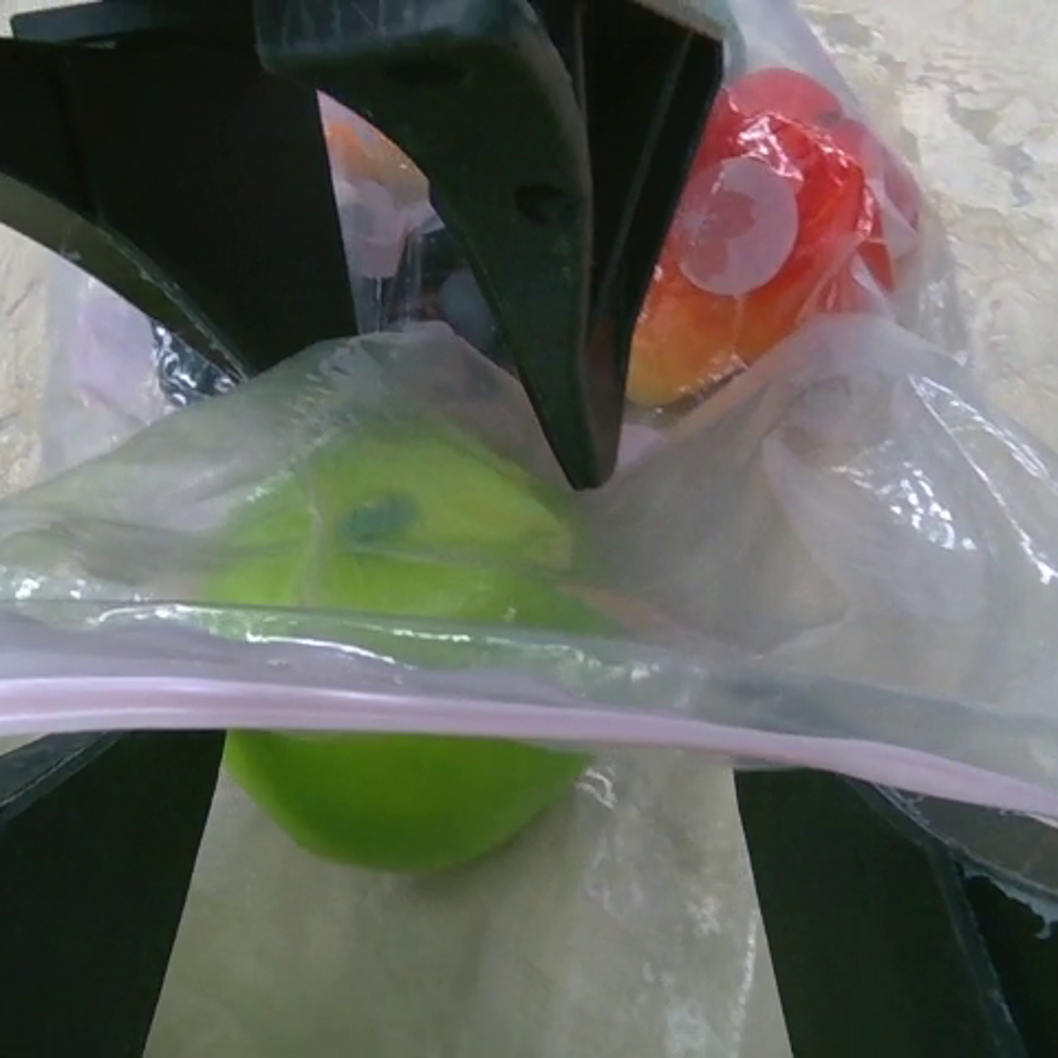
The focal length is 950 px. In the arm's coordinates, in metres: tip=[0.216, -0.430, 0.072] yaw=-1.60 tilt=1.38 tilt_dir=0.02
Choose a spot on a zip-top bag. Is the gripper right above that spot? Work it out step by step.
Zip-top bag: at (1010, 598)
Where the gripper would land: (562, 795)
Offset right in the picture ≈ 0.095 m
Offset up in the picture ≈ 0.032 m
Picture right, in the arm's axes = (cos(yaw), sin(yaw)) = (cos(-1.60), sin(-1.60)) = (-0.029, -1.000)
Picture up, in the arm's axes = (-sin(yaw), cos(yaw)) = (1.000, -0.029)
Move = offset right · picture right + offset up · picture up = 0.095 · (-0.029, -1.000) + 0.032 · (1.000, -0.029) = (0.029, -0.096) m
Goal = tip + move = (0.216, -0.430) + (0.029, -0.096) = (0.245, -0.526) m
Distance to move = √(0.029² + (-0.096)²) = 0.100 m
Lined up (within 0.02 m)? 0.100 ≥ 0.02, so no
